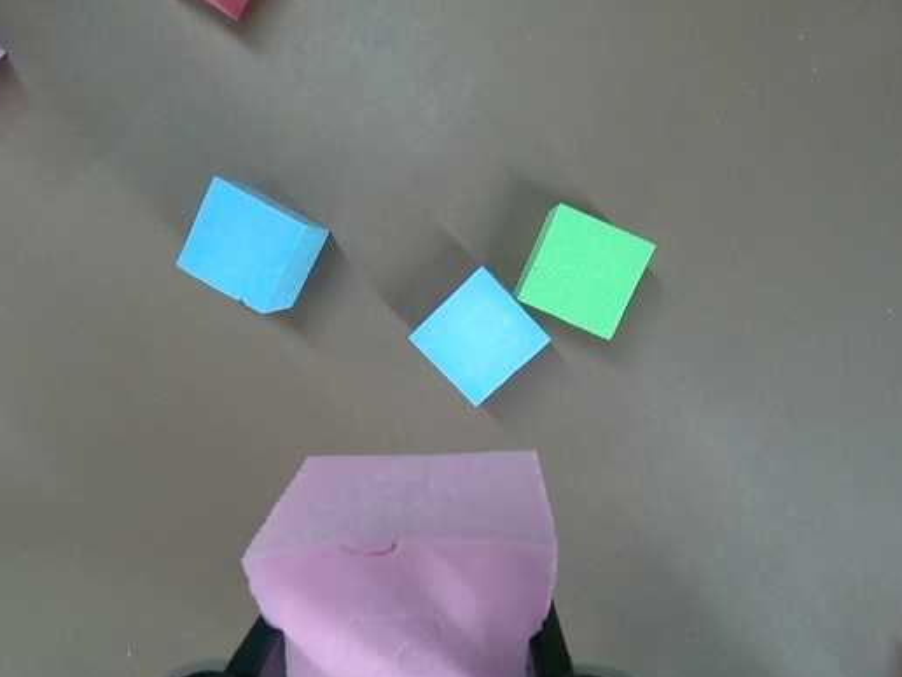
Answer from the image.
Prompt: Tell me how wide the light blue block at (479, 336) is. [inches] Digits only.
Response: 2.4

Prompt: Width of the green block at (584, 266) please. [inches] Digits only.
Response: 2.5

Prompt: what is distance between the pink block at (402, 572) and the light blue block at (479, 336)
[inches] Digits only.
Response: 11.1

